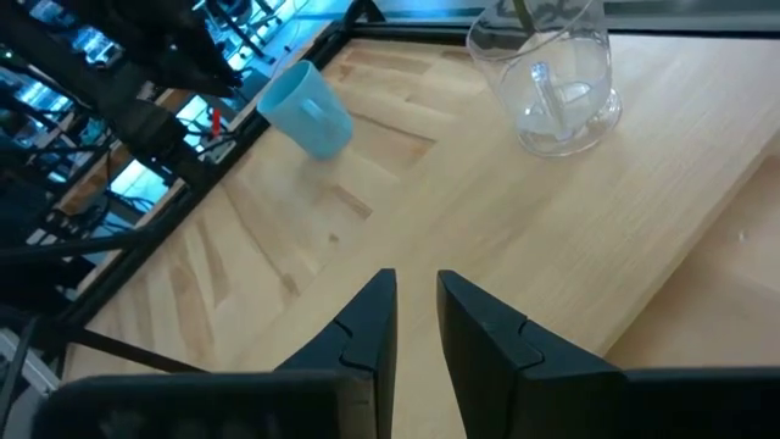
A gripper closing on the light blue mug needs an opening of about 74 mm.
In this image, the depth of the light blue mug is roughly 455 mm.
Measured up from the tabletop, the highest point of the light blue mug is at 60 mm.
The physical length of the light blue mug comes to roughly 121 mm.
